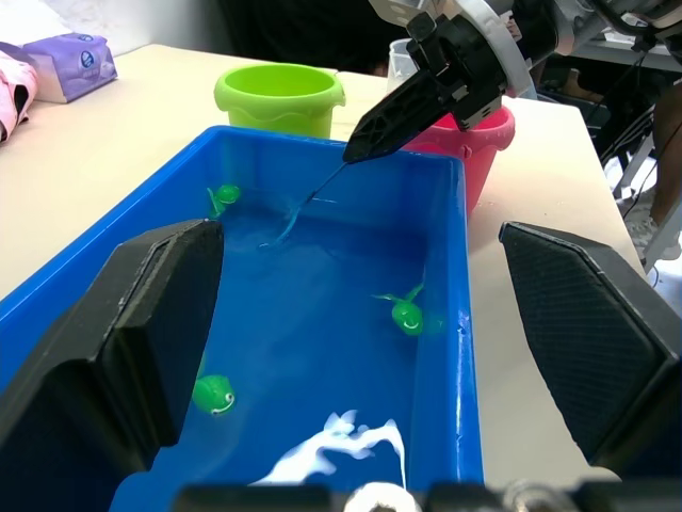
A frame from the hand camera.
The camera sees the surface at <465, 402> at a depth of 14.2 centimeters.
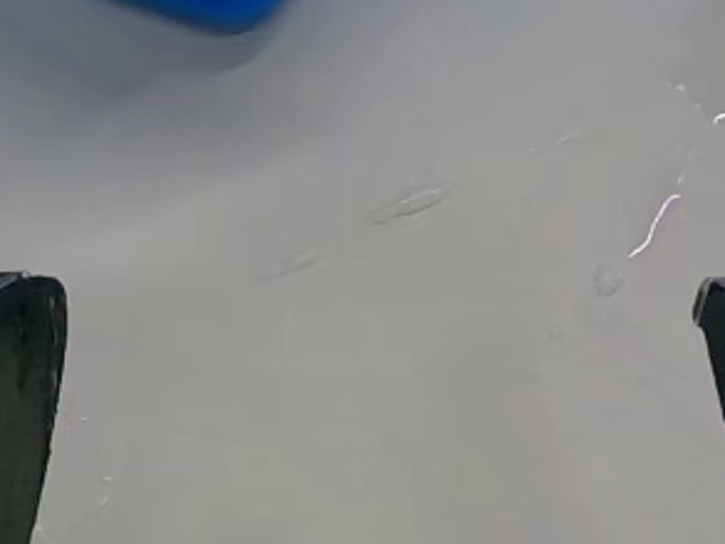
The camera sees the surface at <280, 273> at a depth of 17.3 centimeters.
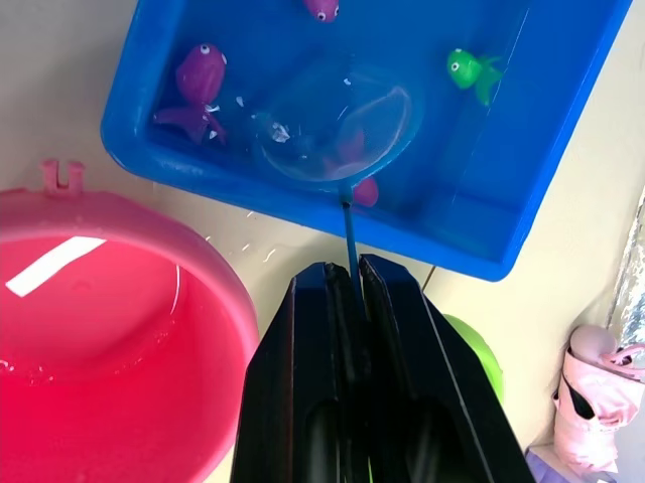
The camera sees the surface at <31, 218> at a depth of 9.2 centimeters.
